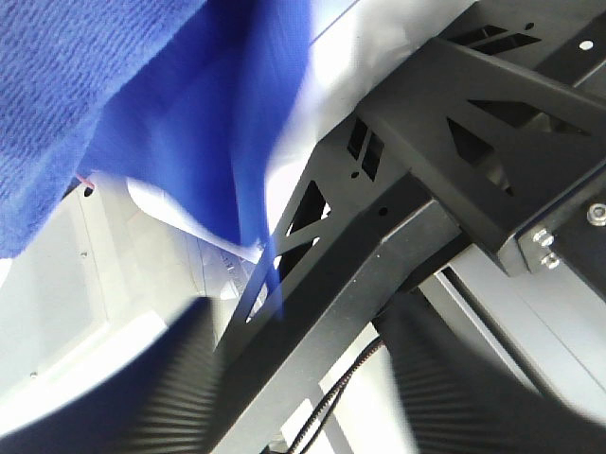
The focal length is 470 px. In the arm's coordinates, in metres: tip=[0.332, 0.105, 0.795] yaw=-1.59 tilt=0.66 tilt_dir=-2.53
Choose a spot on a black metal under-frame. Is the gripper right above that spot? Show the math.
Black metal under-frame: at (454, 190)
Going straight down, the gripper lands at: (221, 165)
Gap right in the picture ≈ 0.129 m
Gap up in the picture ≈ -0.078 m
Picture right, in the arm's axes = (cos(yaw), sin(yaw)) = (cos(-1.59), sin(-1.59)) = (-0.019, -1.000)
Picture up, in the arm's axes = (-sin(yaw), cos(yaw)) = (1.000, -0.019)
Move = gap right · picture right + gap up · picture up = 0.129 · (-0.019, -1.000) + (-0.078) · (1.000, -0.019) = (-0.080, -0.128) m
Goal = tip + move = (0.332, 0.105) + (-0.080, -0.128) = (0.252, -0.023) m
Length of the move = √((-0.080)² + (-0.128)²) = 0.151 m
Lined up (within 0.02 m)? 0.151 ≥ 0.02, so no
